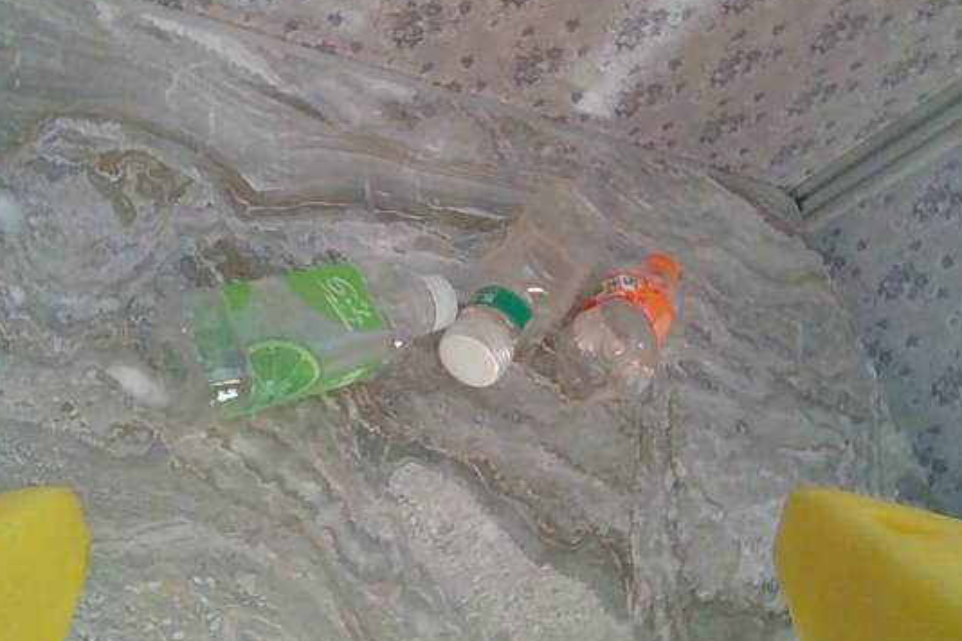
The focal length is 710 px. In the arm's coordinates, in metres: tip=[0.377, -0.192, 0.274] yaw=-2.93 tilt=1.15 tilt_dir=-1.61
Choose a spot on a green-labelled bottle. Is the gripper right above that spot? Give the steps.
Green-labelled bottle: pixel (294, 344)
Going straight down, the gripper lands: below the image
Error right in the image ≈ 0.036 m
Error up in the image ≈ 0.134 m
Image right, in the arm's axes = (cos(yaw), sin(yaw)) = (cos(-2.93), sin(-2.93)) = (-0.978, -0.210)
Image up, in the arm's axes = (-sin(yaw), cos(yaw)) = (0.210, -0.978)
Move = error right × image right + error up × image up = 0.036 × (-0.978, -0.210) + 0.134 × (0.210, -0.978) = (-0.007, -0.139) m
Goal = tip + move = (0.377, -0.192) + (-0.007, -0.139) = (0.370, -0.331) m
Length of the move = √((-0.007)² + (-0.139)²) = 0.139 m
Lined up (within 0.02 m)? 0.139 ≥ 0.02, so no
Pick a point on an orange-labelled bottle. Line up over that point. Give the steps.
Orange-labelled bottle: pixel (626, 328)
Going straight down, the gripper lands: below the image
Error right in the image ≈ 0.240 m
Error up in the image ≈ 0.198 m
Image right, in the arm's axes = (cos(yaw), sin(yaw)) = (cos(-2.93), sin(-2.93)) = (-0.978, -0.210)
Image up, in the arm's axes = (-sin(yaw), cos(yaw)) = (0.210, -0.978)
Move = error right × image right + error up × image up = 0.240 × (-0.978, -0.210) + 0.198 × (0.210, -0.978) = (-0.193, -0.244) m
Goal = tip + move = (0.377, -0.192) + (-0.193, -0.244) = (0.184, -0.436) m
Length of the move = √((-0.193)² + (-0.244)²) = 0.311 m
Lined up before the move (within 0.02 m)? 0.311 ≥ 0.02, so no
